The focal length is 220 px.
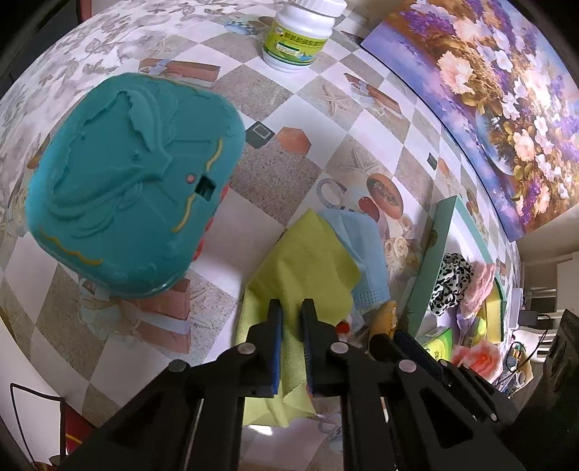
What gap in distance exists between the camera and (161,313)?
12.5 centimetres

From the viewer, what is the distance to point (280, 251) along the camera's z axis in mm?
131

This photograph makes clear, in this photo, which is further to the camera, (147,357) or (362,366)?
(147,357)

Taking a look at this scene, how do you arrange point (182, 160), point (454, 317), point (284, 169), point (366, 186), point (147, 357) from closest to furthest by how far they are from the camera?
1. point (182, 160)
2. point (147, 357)
3. point (284, 169)
4. point (366, 186)
5. point (454, 317)

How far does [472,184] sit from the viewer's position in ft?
0.985

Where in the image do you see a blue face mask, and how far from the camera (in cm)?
[362,253], 16.0 cm

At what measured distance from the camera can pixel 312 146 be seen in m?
0.181

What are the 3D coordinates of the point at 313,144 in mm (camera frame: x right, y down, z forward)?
(22, -93, 182)

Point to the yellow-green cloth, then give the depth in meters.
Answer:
(308, 261), 0.133 meters

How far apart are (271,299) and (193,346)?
0.067 metres

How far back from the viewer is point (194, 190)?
0.062m

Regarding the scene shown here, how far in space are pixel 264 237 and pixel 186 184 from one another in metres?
0.099

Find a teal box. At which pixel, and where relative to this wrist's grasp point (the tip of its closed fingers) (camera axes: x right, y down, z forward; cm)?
[133, 180], offset (-4.6, -5.5, -7.8)

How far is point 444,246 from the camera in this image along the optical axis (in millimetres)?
186

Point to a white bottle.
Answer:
(300, 32)

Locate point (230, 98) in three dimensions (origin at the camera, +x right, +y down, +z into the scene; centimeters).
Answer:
(-5.2, -13.4, 16.0)

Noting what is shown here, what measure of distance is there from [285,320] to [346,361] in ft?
0.171

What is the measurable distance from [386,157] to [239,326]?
220 millimetres

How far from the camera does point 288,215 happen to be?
6.52 inches

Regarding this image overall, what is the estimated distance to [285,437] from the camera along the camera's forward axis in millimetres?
139

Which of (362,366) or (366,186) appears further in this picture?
(366,186)
